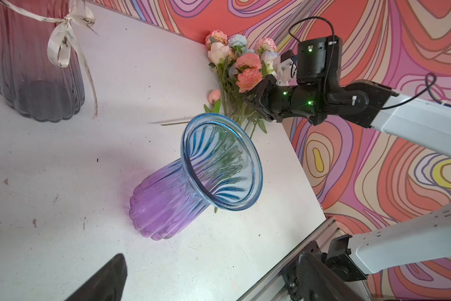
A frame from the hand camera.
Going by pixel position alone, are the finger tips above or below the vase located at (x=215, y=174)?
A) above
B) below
B)
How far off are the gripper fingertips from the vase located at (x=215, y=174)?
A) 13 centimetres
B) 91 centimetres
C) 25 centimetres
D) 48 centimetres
A)
